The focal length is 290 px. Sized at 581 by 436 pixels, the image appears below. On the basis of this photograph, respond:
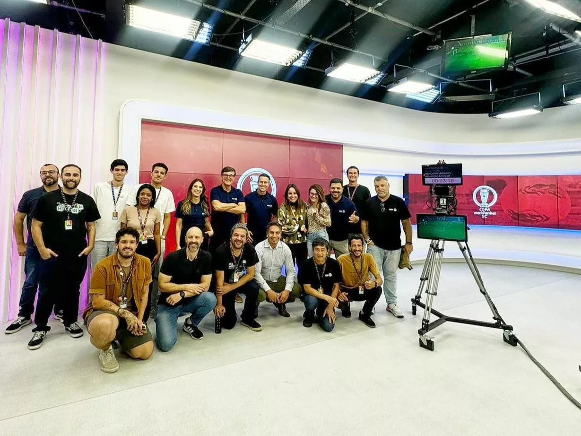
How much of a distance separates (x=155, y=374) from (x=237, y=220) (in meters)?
2.04

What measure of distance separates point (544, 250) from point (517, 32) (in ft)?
16.1

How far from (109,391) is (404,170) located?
22.3ft

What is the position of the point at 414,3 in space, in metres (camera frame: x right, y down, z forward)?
(1.78, -3.07, 4.18)

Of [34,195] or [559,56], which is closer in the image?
[34,195]

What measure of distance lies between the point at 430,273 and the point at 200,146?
3701 mm

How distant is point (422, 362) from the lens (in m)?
2.54

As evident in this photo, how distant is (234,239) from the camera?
317 centimetres

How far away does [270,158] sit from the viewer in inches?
204

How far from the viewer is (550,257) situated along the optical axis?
22.1 feet

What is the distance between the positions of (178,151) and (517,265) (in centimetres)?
799

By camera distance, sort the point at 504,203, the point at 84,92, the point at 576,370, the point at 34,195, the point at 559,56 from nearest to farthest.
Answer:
the point at 576,370, the point at 34,195, the point at 84,92, the point at 559,56, the point at 504,203

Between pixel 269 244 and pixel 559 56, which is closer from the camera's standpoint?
pixel 269 244

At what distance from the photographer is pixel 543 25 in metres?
4.43

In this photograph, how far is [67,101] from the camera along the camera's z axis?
3.76m

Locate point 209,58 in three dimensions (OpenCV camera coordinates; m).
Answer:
(-1.33, -2.61, 4.79)

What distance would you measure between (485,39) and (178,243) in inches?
198

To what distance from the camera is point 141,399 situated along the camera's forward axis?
2.01 meters

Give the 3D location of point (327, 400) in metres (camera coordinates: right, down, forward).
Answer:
(0.26, 1.26, 2.02)

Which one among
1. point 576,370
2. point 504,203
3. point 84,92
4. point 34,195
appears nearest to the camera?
point 576,370

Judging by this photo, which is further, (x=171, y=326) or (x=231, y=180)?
(x=231, y=180)

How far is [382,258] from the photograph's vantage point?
150 inches

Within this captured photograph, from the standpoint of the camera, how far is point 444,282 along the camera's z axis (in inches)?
213
